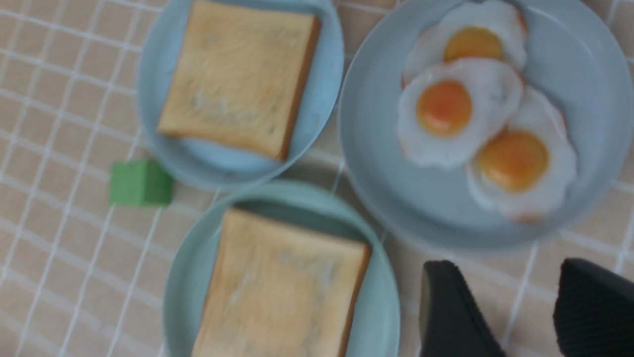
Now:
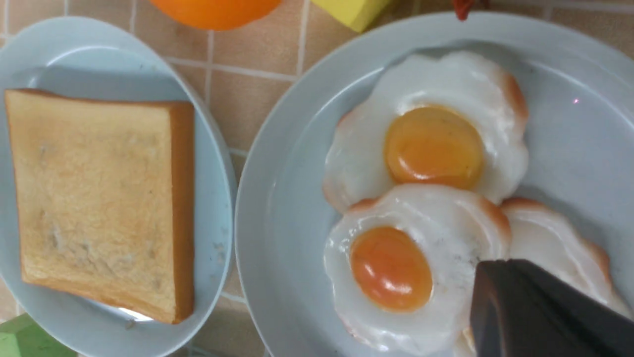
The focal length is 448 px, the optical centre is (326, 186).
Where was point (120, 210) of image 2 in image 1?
[257, 80]
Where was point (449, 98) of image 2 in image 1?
[487, 23]
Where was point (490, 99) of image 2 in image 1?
[509, 24]
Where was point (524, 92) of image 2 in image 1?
[527, 26]
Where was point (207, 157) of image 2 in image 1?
[324, 55]
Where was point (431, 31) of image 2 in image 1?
out of view
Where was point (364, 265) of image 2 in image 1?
[427, 104]
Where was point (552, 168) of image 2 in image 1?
[538, 69]
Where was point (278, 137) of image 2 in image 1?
[380, 39]
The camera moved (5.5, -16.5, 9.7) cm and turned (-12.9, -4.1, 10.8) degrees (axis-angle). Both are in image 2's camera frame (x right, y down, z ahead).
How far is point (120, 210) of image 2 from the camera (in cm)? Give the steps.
Match in image 1: (257, 80)
Lens distortion: small
Without the rotation = (257, 80) rotated by (12.9, 4.1, -10.8) degrees = (255, -19)
Shift in y = -19 − 210 = -229 px
Pixels from centre = -19 − 186 = -205 px
Depth = (focal length × move down − pixels from centre × move ahead) / shift = (448 × (-16.5) − (-205) × 9.7) / (-229) = (-7392 − (-1988.5)) / (-229) = -5403.5 / (-229) = 23.6 cm
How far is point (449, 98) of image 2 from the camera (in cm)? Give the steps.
Match in image 1: (487, 23)
Lens distortion: small
Without the rotation = (487, 23) rotated by (12.9, 4.1, -10.8) degrees = (498, -147)
Shift in y = -147 − 98 = -245 px
Pixels from centre = -147 − 186 = -333 px
Depth = (focal length × move down − pixels from centre × move ahead) / shift = (448 × (-16.5) − (-333) × 9.7) / (-245) = (-7392 − (-3230.1)) / (-245) = -4161.9 / (-245) = 17.0 cm
